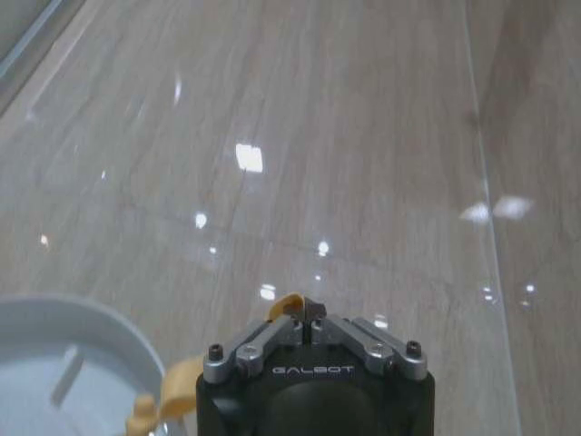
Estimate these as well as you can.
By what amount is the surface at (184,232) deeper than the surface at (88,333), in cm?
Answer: 50.9
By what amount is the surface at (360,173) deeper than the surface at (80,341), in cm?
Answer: 58.2
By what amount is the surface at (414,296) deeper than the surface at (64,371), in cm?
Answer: 45.9
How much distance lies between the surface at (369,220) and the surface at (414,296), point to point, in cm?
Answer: 17.4
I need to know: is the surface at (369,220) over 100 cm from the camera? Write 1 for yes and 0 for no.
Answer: 0
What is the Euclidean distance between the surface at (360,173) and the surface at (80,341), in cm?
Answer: 69.9
